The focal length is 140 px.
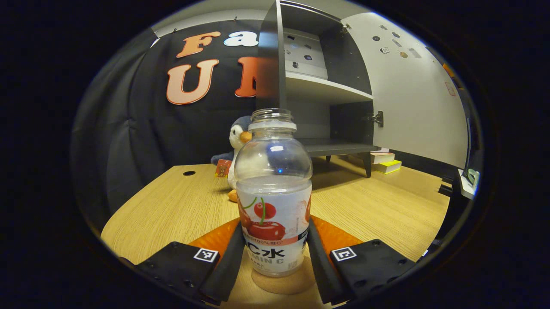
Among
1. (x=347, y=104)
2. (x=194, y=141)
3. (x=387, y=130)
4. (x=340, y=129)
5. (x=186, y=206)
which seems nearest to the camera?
(x=186, y=206)

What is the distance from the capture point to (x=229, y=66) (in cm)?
56.0

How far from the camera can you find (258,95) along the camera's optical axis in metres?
0.476

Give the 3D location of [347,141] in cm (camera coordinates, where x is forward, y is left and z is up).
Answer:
(46.4, -27.9, 6.5)

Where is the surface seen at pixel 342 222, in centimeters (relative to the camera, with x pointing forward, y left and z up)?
(22.1, -13.8, -15.2)

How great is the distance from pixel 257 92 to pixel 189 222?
0.531 metres

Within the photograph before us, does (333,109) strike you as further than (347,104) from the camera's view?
Yes

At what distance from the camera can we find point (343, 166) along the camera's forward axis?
559 mm

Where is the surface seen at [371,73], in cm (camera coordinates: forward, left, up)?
(31.2, -35.2, 34.1)

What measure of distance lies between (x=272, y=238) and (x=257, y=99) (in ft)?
1.713

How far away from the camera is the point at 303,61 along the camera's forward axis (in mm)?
522

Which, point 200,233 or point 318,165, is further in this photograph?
point 318,165

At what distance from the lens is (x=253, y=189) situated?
0.089 metres

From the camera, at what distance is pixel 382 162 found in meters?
0.457

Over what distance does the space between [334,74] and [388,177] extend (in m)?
0.596

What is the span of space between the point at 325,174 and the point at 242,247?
43.7cm

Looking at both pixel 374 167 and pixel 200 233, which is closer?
pixel 200 233

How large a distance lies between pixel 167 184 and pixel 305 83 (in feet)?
1.821

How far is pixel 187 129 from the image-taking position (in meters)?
0.595

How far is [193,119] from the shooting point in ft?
1.933

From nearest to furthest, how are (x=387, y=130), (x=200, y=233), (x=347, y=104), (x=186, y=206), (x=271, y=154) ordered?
(x=271, y=154)
(x=200, y=233)
(x=186, y=206)
(x=387, y=130)
(x=347, y=104)

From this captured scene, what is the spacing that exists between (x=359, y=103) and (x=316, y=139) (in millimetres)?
245

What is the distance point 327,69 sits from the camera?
0.557m
